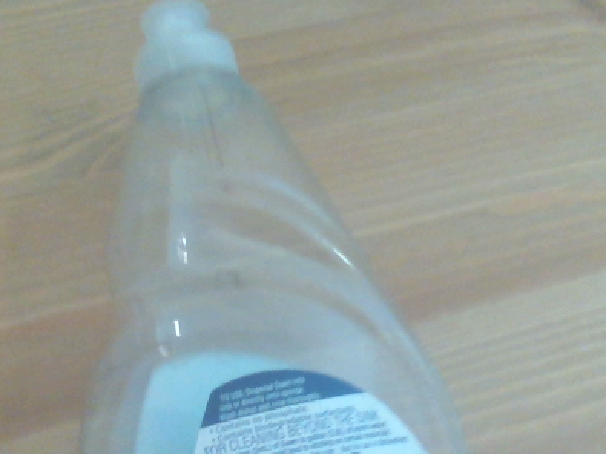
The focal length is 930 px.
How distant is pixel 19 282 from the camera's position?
1.004ft

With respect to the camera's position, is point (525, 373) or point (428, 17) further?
point (428, 17)

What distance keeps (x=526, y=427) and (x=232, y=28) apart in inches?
7.32

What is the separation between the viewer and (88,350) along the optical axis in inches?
11.70

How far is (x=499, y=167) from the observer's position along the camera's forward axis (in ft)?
1.133

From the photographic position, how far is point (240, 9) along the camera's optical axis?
1.212ft

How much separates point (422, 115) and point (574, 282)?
8.4 cm

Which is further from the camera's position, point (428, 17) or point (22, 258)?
point (428, 17)

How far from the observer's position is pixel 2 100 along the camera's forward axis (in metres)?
0.339

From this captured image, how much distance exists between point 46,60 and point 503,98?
0.568 feet

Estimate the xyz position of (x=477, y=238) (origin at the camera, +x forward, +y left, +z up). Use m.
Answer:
(0.330, -0.062, -0.004)

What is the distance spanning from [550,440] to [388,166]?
0.369ft

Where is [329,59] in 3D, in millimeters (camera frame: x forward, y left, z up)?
(362, -10, 65)

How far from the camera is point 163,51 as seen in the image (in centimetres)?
34.9

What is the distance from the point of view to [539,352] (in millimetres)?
311

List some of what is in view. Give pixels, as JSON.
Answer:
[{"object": "dish soap", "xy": [290, 390]}]

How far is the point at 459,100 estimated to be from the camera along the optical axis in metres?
0.358
